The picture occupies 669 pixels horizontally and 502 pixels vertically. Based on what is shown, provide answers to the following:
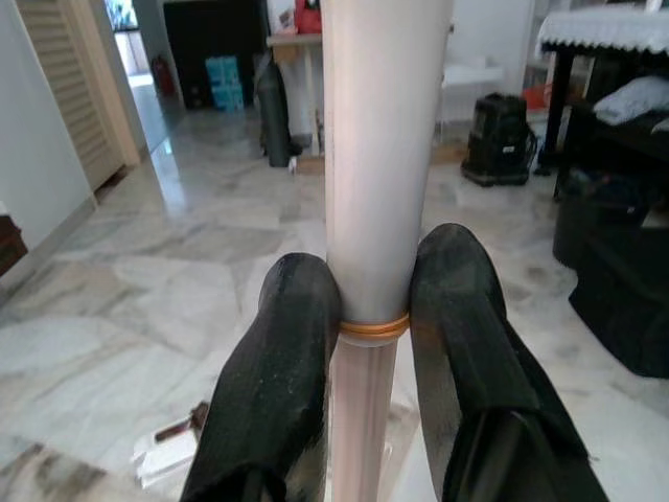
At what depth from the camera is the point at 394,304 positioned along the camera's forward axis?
9.8cm

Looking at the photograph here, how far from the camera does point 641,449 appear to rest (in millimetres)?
895

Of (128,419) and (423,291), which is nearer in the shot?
(423,291)

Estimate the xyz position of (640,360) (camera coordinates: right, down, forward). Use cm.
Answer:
(74.0, 27.3, 102.9)

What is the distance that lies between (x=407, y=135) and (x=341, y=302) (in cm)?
4.0

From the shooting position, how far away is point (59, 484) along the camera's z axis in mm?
918

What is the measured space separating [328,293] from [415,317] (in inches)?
0.80

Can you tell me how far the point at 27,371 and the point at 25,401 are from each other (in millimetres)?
119

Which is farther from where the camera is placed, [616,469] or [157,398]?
[157,398]

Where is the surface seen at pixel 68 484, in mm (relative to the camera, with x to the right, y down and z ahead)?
(-580, 512, 917)

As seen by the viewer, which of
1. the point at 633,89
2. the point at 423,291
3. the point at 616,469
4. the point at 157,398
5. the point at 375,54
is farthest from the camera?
the point at 633,89

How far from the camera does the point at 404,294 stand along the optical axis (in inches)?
3.85

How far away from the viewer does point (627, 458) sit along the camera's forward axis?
880mm

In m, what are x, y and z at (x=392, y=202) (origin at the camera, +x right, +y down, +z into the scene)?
(0.011, -0.009, 0.084)

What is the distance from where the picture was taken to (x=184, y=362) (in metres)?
1.20

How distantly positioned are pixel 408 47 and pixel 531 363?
0.189 feet

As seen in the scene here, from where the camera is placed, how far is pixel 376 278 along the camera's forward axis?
9.2 centimetres

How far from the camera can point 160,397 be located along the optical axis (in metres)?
1.09

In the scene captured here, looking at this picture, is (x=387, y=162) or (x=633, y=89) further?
(x=633, y=89)

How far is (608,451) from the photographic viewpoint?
895mm

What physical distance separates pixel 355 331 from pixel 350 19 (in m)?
0.07

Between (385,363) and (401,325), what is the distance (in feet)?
0.06

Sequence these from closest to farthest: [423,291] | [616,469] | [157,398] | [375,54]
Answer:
[375,54] < [423,291] < [616,469] < [157,398]
